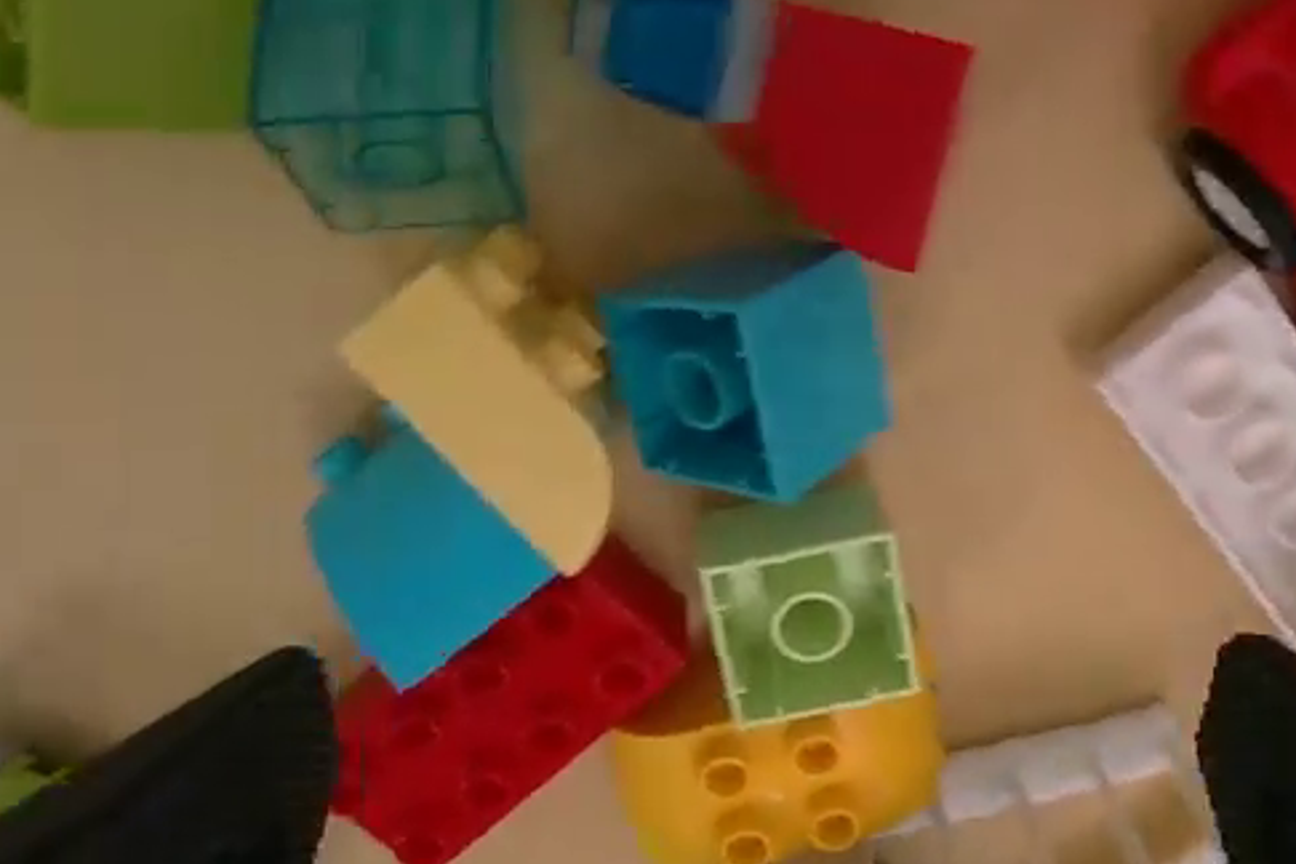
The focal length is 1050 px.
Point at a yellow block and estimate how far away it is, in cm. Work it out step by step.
Position in the image: (481, 361)
Edges: (416, 279), (610, 473)
Apparent size = √((610 − 416)² + (473 − 279)²) = 274 px
Actual size ≈ 3.9 cm
Distance from the camera = focal length × actual size / apparent size = 1050 × 3.9 / 274 = 14.9 cm
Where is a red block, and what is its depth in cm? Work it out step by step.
Position in the image: (452, 753)
Edges: (347, 815), (651, 571)
Apparent size = √((651 − 347)² + (815 − 571)²) = 390 px
Actual size ≈ 6.7 cm
Distance from the camera = focal length × actual size / apparent size = 1050 × 6.7 / 390 = 18.0 cm
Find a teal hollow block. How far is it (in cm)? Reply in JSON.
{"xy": [748, 348], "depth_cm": 15.1}
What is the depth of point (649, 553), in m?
0.193
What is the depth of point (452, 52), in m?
0.146
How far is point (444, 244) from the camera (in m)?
0.175
